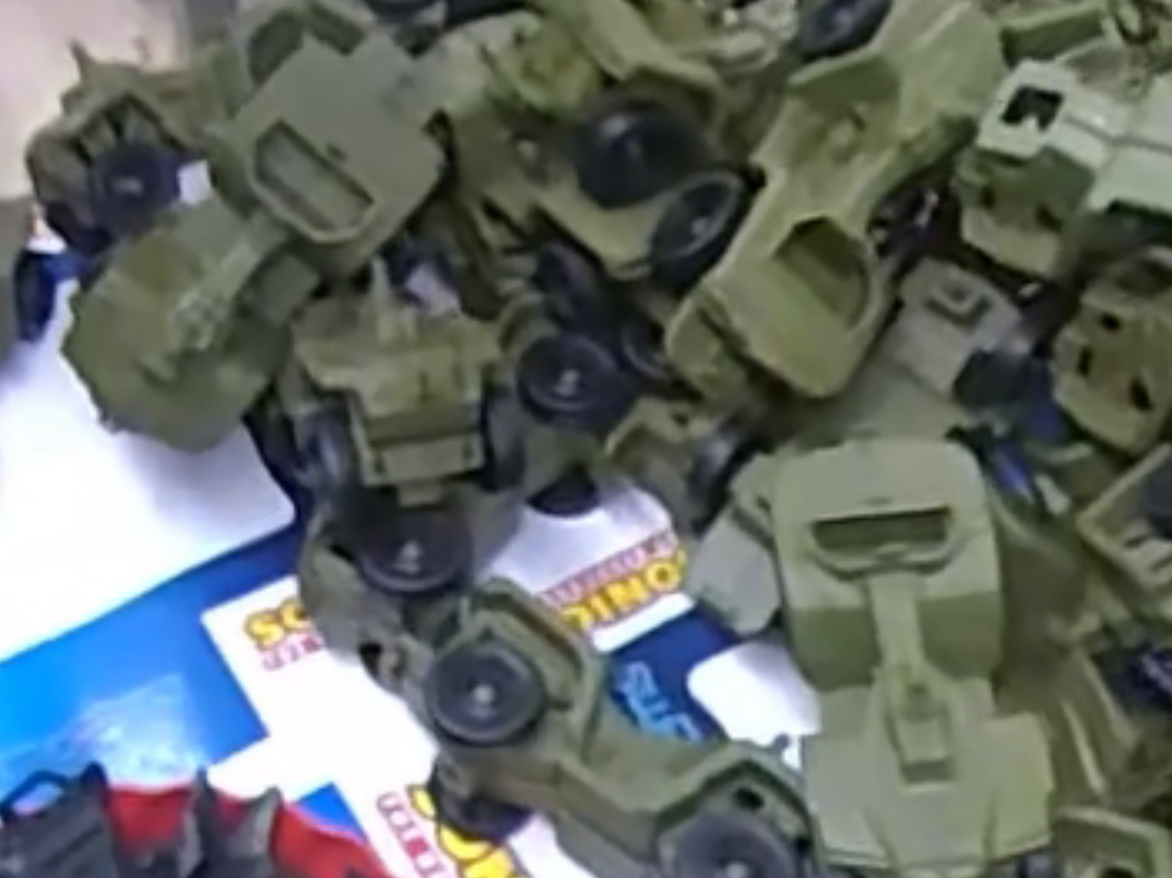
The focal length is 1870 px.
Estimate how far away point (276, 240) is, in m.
0.736
